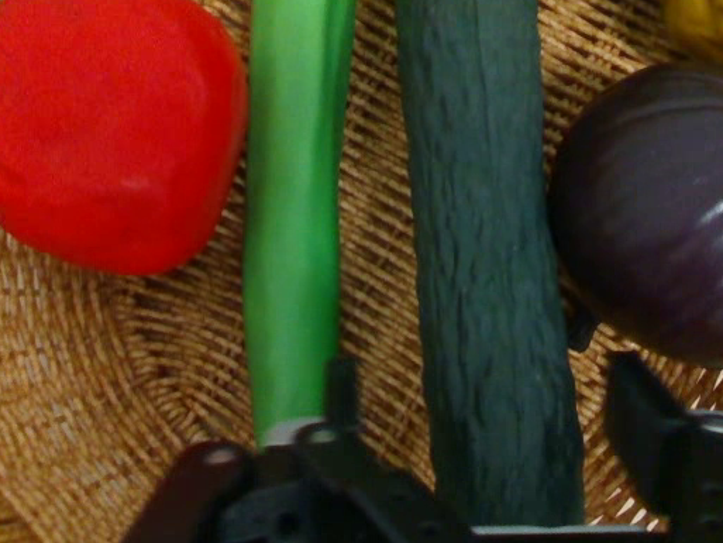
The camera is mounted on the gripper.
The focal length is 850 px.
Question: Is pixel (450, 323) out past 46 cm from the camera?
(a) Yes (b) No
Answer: b

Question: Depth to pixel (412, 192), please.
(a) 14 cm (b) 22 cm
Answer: b

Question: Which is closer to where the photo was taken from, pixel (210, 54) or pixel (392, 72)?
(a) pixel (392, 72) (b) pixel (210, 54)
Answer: b

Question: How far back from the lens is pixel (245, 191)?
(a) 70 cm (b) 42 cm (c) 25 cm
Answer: c

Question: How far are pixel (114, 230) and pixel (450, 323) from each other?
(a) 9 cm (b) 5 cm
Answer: a

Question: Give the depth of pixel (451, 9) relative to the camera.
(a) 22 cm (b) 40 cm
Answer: a

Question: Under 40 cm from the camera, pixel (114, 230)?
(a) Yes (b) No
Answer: a

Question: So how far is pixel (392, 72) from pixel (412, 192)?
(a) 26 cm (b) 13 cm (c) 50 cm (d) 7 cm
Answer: d

